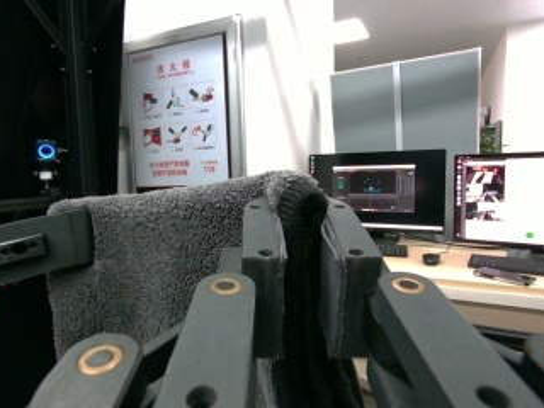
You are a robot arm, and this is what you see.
[request] Give the depth of the towel located at (157, 247) relative to the camera.
[reply] About 0.5 feet from the camera.
